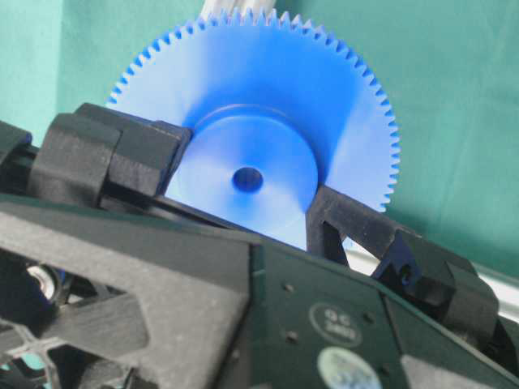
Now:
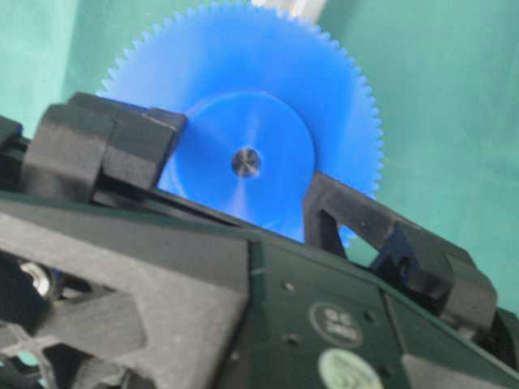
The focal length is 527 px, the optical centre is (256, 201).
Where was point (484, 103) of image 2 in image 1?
[438, 27]
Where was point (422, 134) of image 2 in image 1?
[378, 62]
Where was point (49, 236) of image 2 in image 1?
moved
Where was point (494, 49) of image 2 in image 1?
out of view
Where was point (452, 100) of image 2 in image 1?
[406, 27]
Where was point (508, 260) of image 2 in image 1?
[465, 180]
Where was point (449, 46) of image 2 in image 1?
out of view
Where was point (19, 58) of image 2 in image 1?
out of view
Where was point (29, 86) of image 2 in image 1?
out of view
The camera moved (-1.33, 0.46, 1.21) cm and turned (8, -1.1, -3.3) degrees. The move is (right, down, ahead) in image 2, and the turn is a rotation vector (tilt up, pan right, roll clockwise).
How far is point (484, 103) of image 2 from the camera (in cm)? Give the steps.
Match in image 1: (438, 27)
Lens distortion: small
Corrected for the turn = (438, 27) rotated by (-8, 1.1, 3.3) degrees = (450, 115)
Parallax in x = 450 - 484 = -34 px
Pixels from centre = 450 - 256 = 194 px
Depth = (focal length · move right - pixels from centre · move ahead) / parallax = (527 · (-1.33) - 194 · 1.21) / (-34) = (-700.91 - 234.74) / (-34) = -935.65 / (-34) = 27.5 cm
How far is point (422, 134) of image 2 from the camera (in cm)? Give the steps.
Match in image 1: (378, 62)
Lens distortion: small
Corrected for the turn = (378, 62) rotated by (-8, 1.1, 3.3) degrees = (391, 145)
Parallax in x = 391 - 422 = -31 px
Pixels from centre = 391 - 256 = 135 px
Depth = (focal length · move right - pixels from centre · move ahead) / parallax = (527 · (-1.33) - 135 · 1.21) / (-31) = (-700.91 - 163.35) / (-31) = -864.26 / (-31) = 27.9 cm
